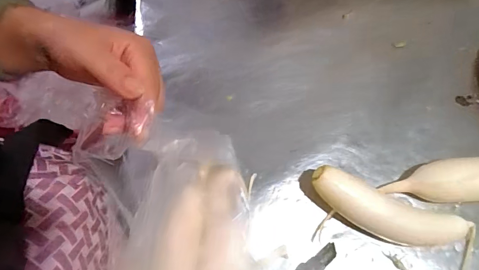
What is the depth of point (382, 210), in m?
0.490
